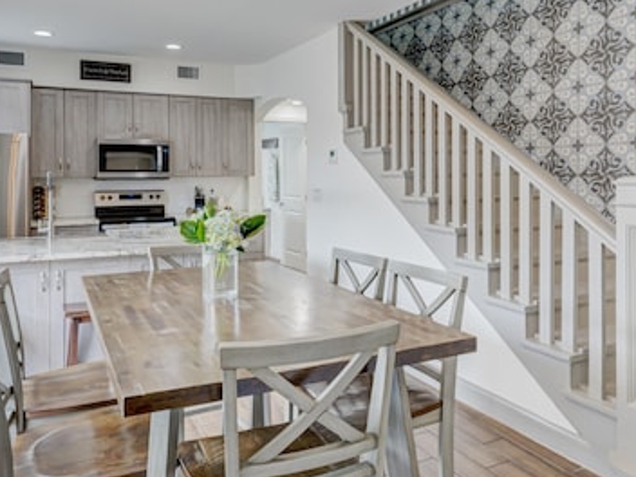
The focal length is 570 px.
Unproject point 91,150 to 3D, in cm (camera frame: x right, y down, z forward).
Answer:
(-230, -90, 564)

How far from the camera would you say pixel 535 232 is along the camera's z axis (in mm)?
3950

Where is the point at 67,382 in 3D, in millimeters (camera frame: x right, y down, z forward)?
(-962, 544, 2212)

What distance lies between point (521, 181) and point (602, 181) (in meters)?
1.09

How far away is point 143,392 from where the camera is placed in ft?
4.40

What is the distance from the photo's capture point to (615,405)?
259 centimetres

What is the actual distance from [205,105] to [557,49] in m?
3.73

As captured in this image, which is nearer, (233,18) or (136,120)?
(233,18)

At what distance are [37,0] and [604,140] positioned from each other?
3.95 metres

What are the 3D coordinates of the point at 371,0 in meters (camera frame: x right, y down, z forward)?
(0.38, -1.71, 3.93)

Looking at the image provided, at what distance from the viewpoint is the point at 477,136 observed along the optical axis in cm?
323

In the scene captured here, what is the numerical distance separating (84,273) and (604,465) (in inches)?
121

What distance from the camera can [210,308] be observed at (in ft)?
7.15

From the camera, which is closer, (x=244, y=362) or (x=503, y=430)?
(x=244, y=362)

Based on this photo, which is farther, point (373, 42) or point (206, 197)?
point (206, 197)

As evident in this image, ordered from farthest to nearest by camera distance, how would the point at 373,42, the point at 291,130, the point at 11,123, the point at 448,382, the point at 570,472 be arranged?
the point at 291,130, the point at 11,123, the point at 373,42, the point at 570,472, the point at 448,382

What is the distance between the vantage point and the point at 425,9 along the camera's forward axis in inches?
191

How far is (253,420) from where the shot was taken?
226 cm

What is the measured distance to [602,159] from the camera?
12.0 feet

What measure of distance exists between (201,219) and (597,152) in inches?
107

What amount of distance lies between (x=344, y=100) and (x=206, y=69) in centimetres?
226

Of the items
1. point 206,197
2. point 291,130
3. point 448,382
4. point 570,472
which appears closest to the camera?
point 448,382

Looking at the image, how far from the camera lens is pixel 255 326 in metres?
1.94
